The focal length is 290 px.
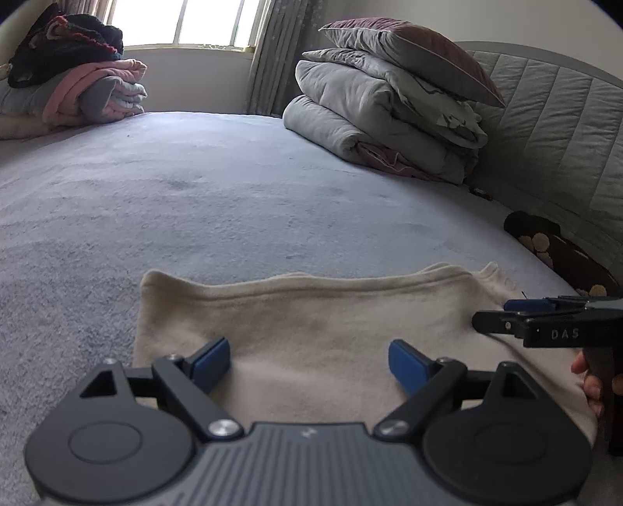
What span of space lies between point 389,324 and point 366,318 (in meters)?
0.016

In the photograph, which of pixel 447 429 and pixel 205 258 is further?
pixel 205 258

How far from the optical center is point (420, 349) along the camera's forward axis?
0.557 feet

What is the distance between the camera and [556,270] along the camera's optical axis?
41.0 cm

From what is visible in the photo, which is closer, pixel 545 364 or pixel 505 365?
pixel 505 365

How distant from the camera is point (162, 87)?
1.721 metres

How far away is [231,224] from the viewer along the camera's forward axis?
28.9 cm

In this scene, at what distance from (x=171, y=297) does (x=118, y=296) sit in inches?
2.04

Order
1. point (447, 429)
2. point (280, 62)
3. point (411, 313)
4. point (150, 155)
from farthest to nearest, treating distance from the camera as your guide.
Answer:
point (280, 62) → point (150, 155) → point (411, 313) → point (447, 429)

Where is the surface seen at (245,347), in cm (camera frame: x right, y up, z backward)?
(-3.3, -3.9, -14.8)

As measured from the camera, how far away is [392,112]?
2.006 ft

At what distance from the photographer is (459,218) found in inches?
19.46

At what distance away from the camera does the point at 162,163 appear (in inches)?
16.73

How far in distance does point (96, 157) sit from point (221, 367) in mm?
545

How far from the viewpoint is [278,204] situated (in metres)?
0.354

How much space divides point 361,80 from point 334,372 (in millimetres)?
750

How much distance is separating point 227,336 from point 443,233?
1.196 ft

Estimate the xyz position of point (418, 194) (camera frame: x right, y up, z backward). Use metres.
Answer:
(0.229, 0.164, -0.564)

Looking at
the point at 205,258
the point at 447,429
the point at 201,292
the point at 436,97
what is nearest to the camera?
the point at 447,429

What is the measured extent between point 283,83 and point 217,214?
2.174m

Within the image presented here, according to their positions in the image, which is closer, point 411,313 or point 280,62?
point 411,313

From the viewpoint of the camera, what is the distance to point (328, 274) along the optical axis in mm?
246

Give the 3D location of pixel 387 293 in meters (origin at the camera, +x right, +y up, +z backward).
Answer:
(0.059, -0.015, -0.213)
